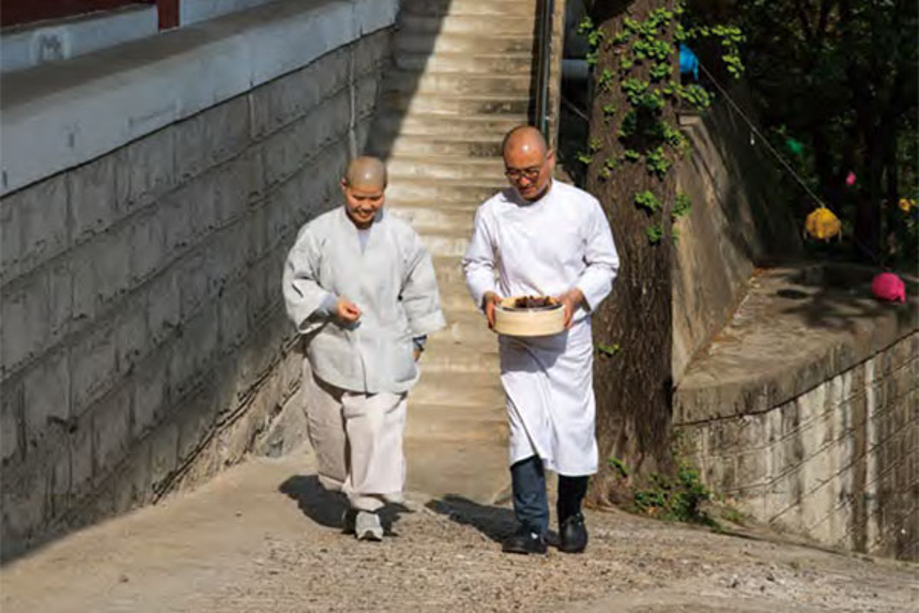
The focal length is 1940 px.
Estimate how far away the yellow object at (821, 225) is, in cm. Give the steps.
Edge pixels: (805, 223), (841, 223)
Physical span ~ 29.1 cm
Span in pixels = 841 - 805 = 36 px
Distance from the camera = focal length * physical span / span in pixels = 1940 * 29.1 / 36 = 1568.2 cm
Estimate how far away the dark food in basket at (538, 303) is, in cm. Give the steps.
Edge pixels: (514, 303), (557, 302)
Physical span ~ 17.6 cm
Span in pixels = sqrt((557 - 514)**2 + (303 - 302)**2) = 43 px
Distance from the camera = focal length * physical span / span in pixels = 1940 * 17.6 / 43 = 794.0 cm
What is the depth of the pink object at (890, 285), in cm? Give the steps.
Edge pixels: (871, 287), (905, 287)
Physical span ~ 29.1 cm
Span in pixels = 905 - 871 = 34 px
Distance from the camera = focal length * physical span / span in pixels = 1940 * 29.1 / 34 = 1660.4 cm
